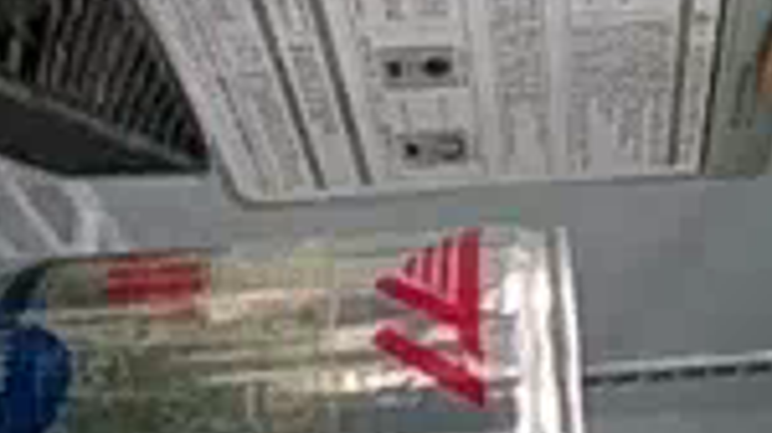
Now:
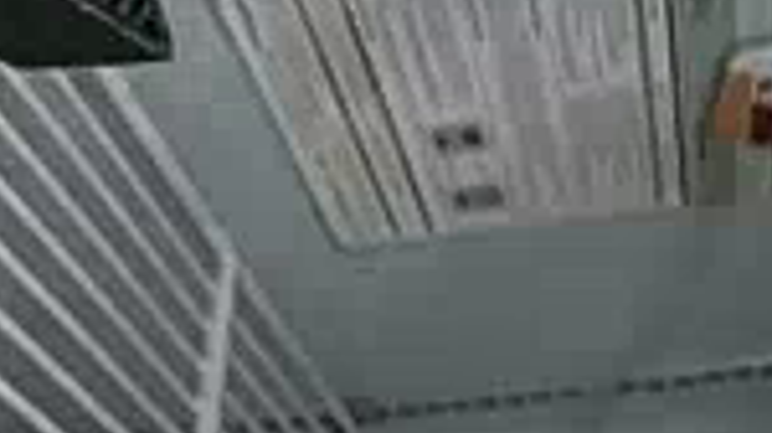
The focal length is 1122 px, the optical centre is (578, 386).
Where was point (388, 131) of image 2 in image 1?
[321, 48]
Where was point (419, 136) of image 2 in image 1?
[364, 59]
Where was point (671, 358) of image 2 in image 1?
[649, 349]
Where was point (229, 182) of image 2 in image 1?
hidden
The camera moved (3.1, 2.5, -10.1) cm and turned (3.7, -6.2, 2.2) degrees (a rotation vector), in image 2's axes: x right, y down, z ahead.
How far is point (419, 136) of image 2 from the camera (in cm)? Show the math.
Same point in image 1: (364, 59)
Lens distortion: small
Without the rotation = (364, 59) rotated by (-3.7, 6.2, -2.2) degrees = (480, 146)
Parallax in x = 480 − 419 = 61 px
Pixels from centre = 480 − 578 = -98 px
Depth = (focal length × move right − pixels from centre × move ahead) ÷ parallax = (1122 × 3.1 − (-98) × (-10.1)) ÷ 61 = (3478.2 − 989.8) ÷ 61 = 2488.4 ÷ 61 = 40.8 cm
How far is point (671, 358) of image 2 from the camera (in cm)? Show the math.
Same point in image 1: (649, 349)
Lens distortion: small
Without the rotation = (649, 349) rotated by (-3.7, 6.2, -2.2) degrees = (772, 416)
Parallax in x = 772 − 671 = 101 px
Pixels from centre = 772 − 578 = 194 px
Depth = (focal length × move right − pixels from centre × move ahead) ÷ parallax = (1122 × 3.1 − 194 × (-10.1)) ÷ 101 = (3478.2 − (-1959.4)) ÷ 101 = 5437.6 ÷ 101 = 53.8 cm
